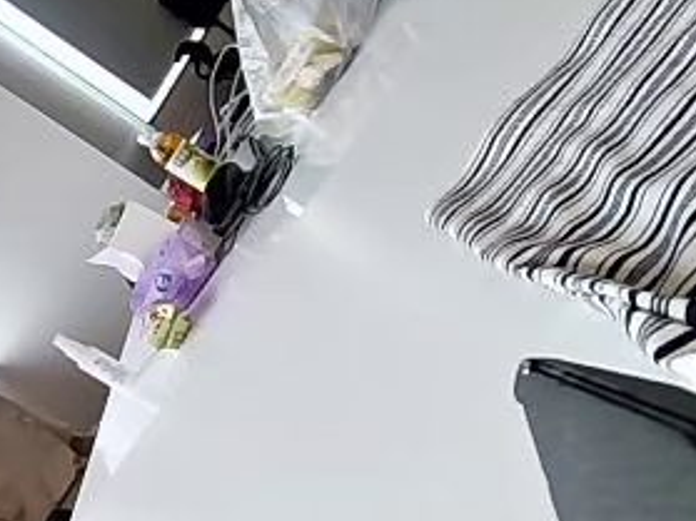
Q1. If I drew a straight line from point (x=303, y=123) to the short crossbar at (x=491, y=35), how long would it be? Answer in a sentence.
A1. I can't find the short crossbar in this picture.

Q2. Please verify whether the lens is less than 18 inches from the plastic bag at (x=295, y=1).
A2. no

